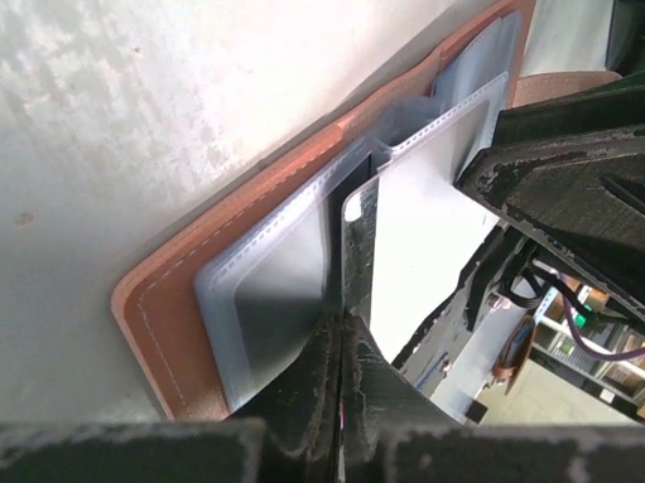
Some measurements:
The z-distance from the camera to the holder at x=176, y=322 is 10.1 cm.
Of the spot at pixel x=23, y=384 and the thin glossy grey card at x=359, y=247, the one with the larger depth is the thin glossy grey card at x=359, y=247.
